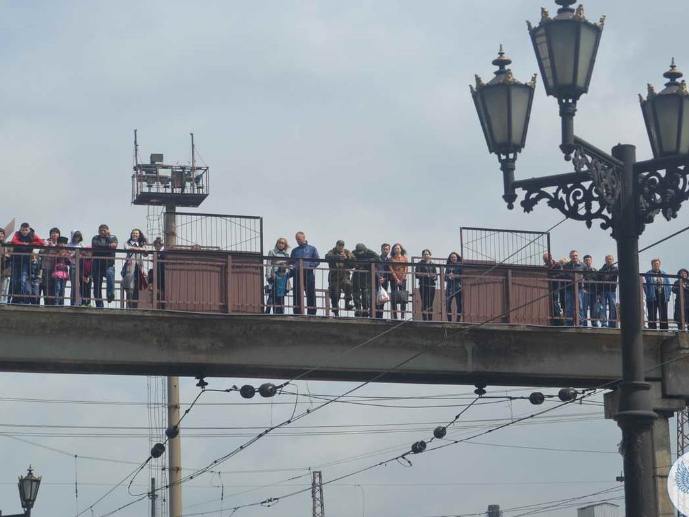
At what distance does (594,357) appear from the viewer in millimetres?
24755

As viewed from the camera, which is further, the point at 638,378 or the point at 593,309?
the point at 593,309

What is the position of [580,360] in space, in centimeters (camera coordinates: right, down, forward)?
(440, 190, 2472)

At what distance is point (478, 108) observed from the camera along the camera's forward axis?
35.2ft

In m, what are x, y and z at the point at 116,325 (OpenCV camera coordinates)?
(-3.83, 1.13, 22.22)

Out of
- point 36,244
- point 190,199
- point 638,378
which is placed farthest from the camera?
point 190,199

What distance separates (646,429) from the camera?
10.1 metres

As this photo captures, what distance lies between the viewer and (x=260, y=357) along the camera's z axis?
905 inches

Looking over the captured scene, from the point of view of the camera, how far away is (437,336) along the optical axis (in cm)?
2382

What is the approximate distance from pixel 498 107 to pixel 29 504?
12715 mm

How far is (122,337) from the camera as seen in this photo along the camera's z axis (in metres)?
22.3

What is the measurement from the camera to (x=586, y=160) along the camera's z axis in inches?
411

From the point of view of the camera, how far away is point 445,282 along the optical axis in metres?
23.8

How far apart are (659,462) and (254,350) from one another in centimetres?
759

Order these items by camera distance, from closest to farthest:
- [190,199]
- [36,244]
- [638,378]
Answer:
[638,378]
[36,244]
[190,199]

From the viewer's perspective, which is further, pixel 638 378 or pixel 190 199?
pixel 190 199

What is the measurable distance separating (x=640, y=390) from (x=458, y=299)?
1381 cm

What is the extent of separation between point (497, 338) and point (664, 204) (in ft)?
44.5

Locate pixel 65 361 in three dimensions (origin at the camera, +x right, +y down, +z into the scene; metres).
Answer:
(-4.65, 1.72, 22.02)

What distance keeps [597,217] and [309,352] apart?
12.7 meters

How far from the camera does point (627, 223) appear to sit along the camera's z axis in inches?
420

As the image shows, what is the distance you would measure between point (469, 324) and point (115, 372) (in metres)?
6.32
